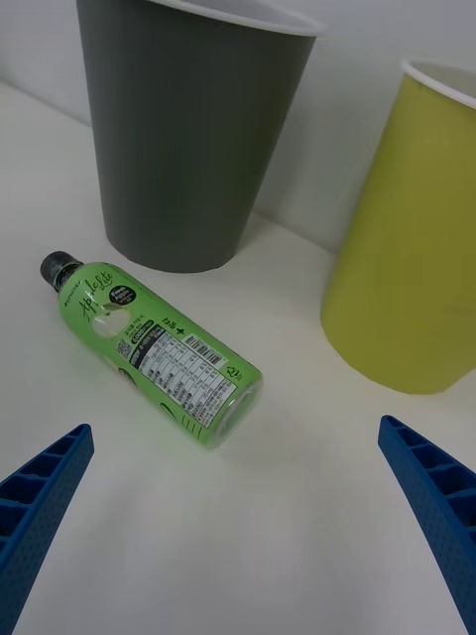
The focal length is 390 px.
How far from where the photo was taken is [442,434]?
33.6 centimetres

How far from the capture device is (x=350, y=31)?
1.246 feet

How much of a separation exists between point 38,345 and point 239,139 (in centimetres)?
23.4

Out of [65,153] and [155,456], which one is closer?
[155,456]

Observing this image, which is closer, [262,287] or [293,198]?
[262,287]

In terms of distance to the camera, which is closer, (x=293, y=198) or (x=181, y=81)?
(x=181, y=81)

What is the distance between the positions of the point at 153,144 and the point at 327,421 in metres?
0.267

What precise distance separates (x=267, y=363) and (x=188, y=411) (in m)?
0.118

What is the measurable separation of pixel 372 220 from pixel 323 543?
0.233m

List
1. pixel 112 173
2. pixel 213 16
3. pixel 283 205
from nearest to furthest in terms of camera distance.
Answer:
1. pixel 213 16
2. pixel 112 173
3. pixel 283 205

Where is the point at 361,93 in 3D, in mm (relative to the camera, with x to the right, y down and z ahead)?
(131, -235, 403)

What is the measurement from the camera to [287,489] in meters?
0.271

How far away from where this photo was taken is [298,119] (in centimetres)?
45.2

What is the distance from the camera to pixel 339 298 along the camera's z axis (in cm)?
36.2

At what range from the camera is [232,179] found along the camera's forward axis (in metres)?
0.350

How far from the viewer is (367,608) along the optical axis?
0.229 m

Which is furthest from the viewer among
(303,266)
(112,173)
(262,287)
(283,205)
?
(283,205)

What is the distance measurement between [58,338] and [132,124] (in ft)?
0.602

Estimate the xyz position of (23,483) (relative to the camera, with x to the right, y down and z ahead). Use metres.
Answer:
(-0.064, 0.050, 0.116)

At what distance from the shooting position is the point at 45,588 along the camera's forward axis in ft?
0.669

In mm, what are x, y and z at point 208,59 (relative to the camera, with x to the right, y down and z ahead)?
(-19, -176, 261)

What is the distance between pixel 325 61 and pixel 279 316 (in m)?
0.273

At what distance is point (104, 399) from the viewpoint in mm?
290
